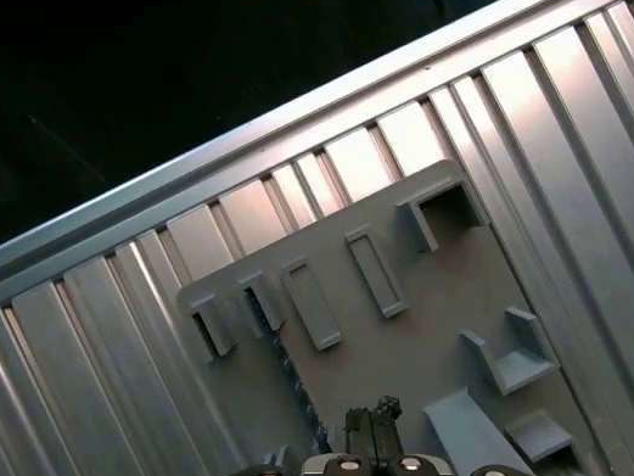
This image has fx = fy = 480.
the floor near (x=133, y=38) to the surface at (x=40, y=276) dist: 98.8 centimetres
d(the surface at (x=538, y=446), the surface at (x=223, y=208)): 24.8 centimetres
closer to camera (the surface at (x=538, y=446) vs the floor near (x=133, y=38)): the surface at (x=538, y=446)
depth difference (the surface at (x=37, y=183) farther than the surface at (x=77, y=451)): 82.7 centimetres
